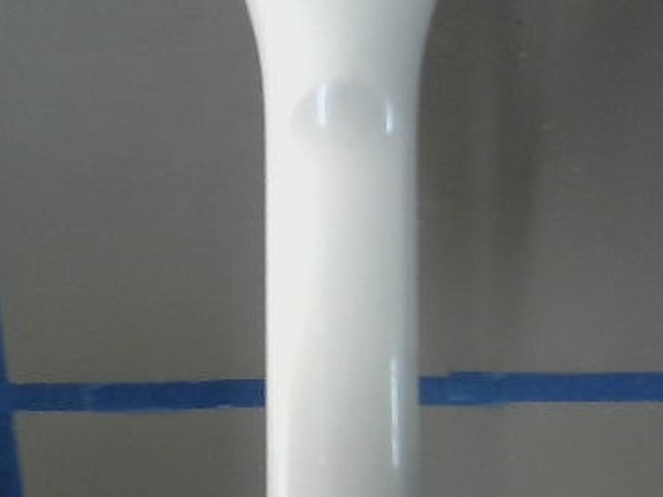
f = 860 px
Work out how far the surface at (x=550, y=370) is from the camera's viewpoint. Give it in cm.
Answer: Around 26 centimetres.
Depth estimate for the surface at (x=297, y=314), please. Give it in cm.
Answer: The camera is 14 centimetres from the surface at (x=297, y=314).
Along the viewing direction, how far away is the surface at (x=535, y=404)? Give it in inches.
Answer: About 10 inches.
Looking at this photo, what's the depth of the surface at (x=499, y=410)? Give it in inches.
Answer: Estimated at 10 inches.
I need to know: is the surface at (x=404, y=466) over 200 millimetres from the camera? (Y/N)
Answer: N.
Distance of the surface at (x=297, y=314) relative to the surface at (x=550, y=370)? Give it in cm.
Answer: About 14 centimetres, straight-line.
